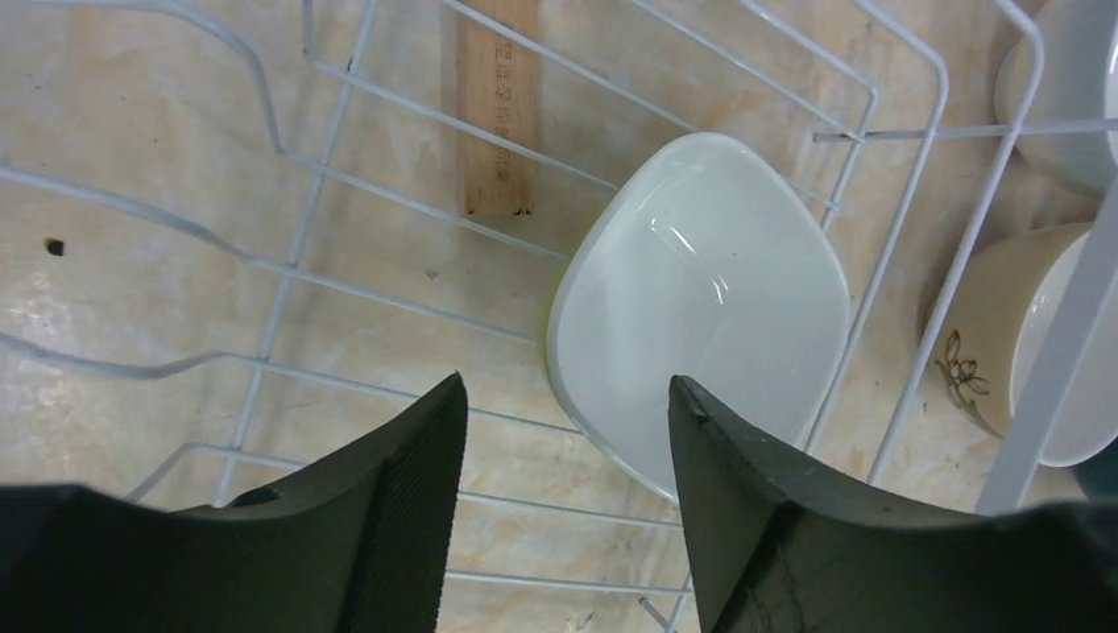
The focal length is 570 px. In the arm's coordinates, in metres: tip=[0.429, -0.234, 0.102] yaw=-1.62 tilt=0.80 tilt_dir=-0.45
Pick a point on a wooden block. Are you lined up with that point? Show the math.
Wooden block: at (499, 65)
Going straight down, the gripper lands at: (564, 387)
Offset right in the image ~ -0.002 m
Offset up in the image ~ 0.096 m
Image right, in the arm's axes = (cos(yaw), sin(yaw)) = (cos(-1.62), sin(-1.62)) = (-0.049, -0.999)
Image up, in the arm's axes = (-sin(yaw), cos(yaw)) = (0.999, -0.049)
Move = offset right * image right + offset up * image up = -0.002 * (-0.049, -0.999) + 0.096 * (0.999, -0.049) = (0.096, -0.003) m
Goal = tip + move = (0.429, -0.234) + (0.096, -0.003) = (0.525, -0.237) m
Length of the move = sqrt(0.096**2 + (-0.003)**2) = 0.096 m
Lined up (within 0.02 m)? 0.096 >= 0.02, so no
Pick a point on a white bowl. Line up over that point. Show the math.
White bowl: at (708, 218)
Going straight down, the gripper lands at: (564, 387)
Offset right in the image ~ 0.055 m
Offset up in the image ~ 0.046 m
Image right, in the arm's axes = (cos(yaw), sin(yaw)) = (cos(-1.62), sin(-1.62)) = (-0.049, -0.999)
Image up, in the arm's axes = (-sin(yaw), cos(yaw)) = (0.999, -0.049)
Move = offset right * image right + offset up * image up = 0.055 * (-0.049, -0.999) + 0.046 * (0.999, -0.049) = (0.043, -0.057) m
Goal = tip + move = (0.429, -0.234) + (0.043, -0.057) = (0.472, -0.291) m
Length of the move = sqrt(0.043**2 + (-0.057)**2) = 0.071 m
Lined up before moving (within 0.02 m)? 0.071 >= 0.02, so no
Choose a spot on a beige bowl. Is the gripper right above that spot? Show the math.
Beige bowl: at (1018, 273)
Going straight down, the gripper lands at: (564, 387)
Offset right in the image ~ 0.223 m
Offset up in the image ~ 0.024 m
Image right, in the arm's axes = (cos(yaw), sin(yaw)) = (cos(-1.62), sin(-1.62)) = (-0.049, -0.999)
Image up, in the arm's axes = (-sin(yaw), cos(yaw)) = (0.999, -0.049)
Move = offset right * image right + offset up * image up = 0.223 * (-0.049, -0.999) + 0.024 * (0.999, -0.049) = (0.013, -0.224) m
Goal = tip + move = (0.429, -0.234) + (0.013, -0.224) = (0.442, -0.458) m
Length of the move = sqrt(0.013**2 + (-0.224)**2) = 0.224 m
Lined up (within 0.02 m)? 0.224 >= 0.02, so no
